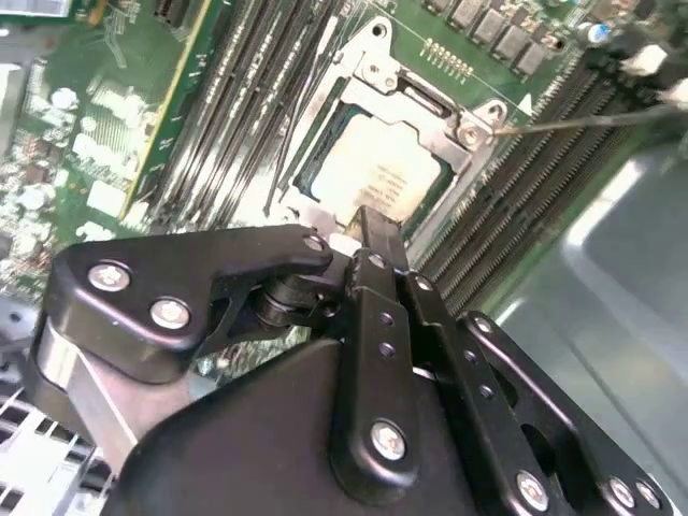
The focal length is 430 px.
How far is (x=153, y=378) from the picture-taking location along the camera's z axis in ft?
0.22

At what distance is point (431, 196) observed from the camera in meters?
0.18

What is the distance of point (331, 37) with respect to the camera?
15.8 cm

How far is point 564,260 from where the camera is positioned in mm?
194

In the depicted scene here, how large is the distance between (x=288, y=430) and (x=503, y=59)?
15.8 cm

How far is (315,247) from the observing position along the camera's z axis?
114mm

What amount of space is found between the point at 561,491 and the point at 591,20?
0.16 metres

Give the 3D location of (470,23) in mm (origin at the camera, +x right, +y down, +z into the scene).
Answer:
(47, -86, 157)

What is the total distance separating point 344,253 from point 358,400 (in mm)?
70

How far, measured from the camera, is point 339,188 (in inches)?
7.06

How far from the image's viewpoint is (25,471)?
211 millimetres

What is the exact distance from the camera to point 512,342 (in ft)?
0.39

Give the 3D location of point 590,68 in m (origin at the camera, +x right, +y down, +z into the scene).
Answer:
(0.097, -0.073, 0.164)

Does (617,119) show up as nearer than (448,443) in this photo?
No

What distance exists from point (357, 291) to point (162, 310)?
0.05 m

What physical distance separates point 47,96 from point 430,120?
0.15 metres

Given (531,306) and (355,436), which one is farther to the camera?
(531,306)

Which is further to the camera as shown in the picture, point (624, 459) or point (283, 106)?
point (283, 106)

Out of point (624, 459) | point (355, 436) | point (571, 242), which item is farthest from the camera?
point (571, 242)

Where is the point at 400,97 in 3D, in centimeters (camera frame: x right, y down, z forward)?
(2.3, -6.2, 16.5)

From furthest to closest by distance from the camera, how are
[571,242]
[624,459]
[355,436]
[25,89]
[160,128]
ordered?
[571,242] > [25,89] > [160,128] > [624,459] > [355,436]

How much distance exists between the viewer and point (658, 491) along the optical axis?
3.31 inches

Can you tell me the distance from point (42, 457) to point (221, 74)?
21.4 cm
